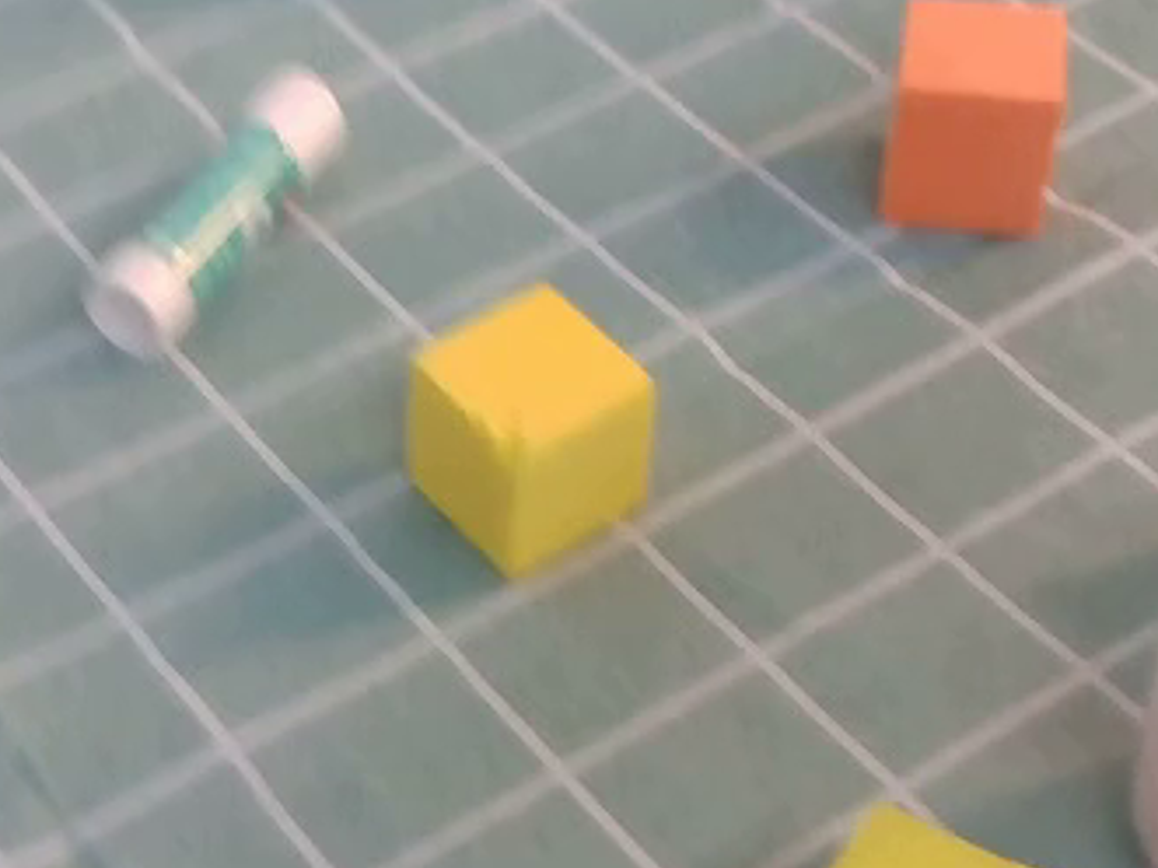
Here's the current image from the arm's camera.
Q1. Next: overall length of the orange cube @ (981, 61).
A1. ~0.05 meters

